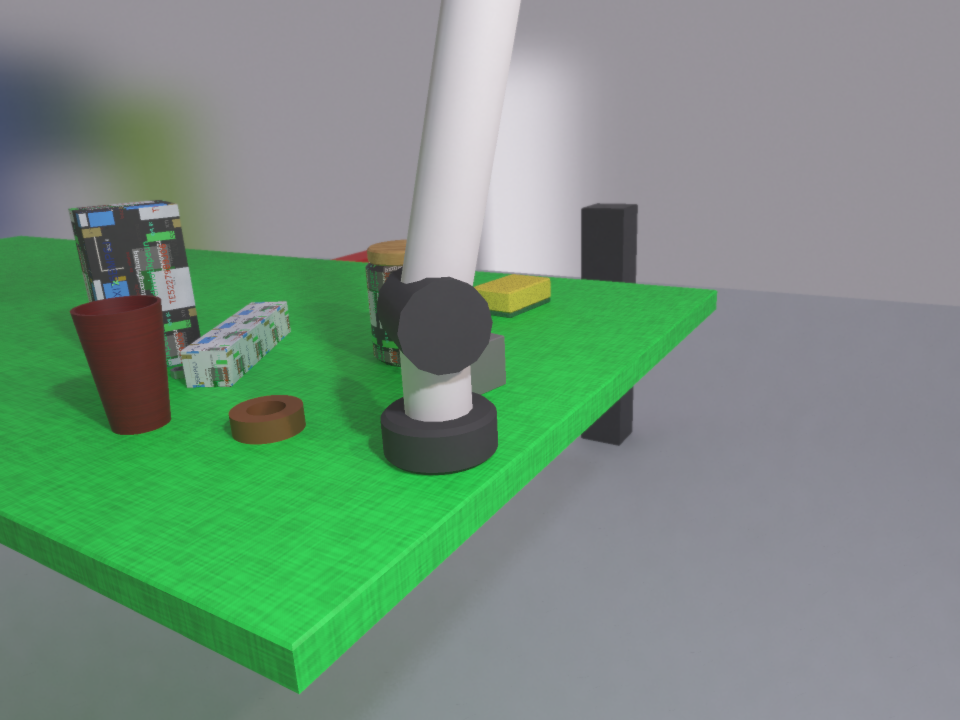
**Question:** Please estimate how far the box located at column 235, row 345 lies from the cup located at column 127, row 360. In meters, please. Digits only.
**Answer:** 0.14

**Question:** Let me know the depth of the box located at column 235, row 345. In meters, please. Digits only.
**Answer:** 0.71

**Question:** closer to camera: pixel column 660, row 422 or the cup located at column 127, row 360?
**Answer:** cup located at column 127, row 360

